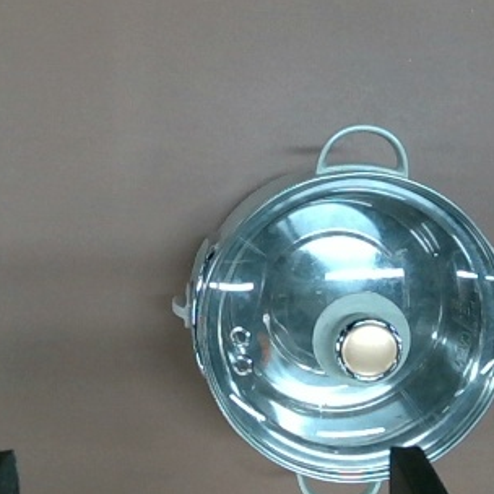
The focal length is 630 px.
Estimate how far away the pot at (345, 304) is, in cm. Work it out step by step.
Actual span ≈ 24.7 cm
Opposite edges: (224, 416), (475, 228)
Span in pixels = √((475 − 224)² + (416 − 228)²) = 314 px
Distance from the camera = focal length × actual span ÷ span in pixels = 630 × 24.7 ÷ 314 = 49.6 cm
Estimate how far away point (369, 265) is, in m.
0.589
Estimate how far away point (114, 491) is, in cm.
62.3
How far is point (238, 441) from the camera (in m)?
0.621
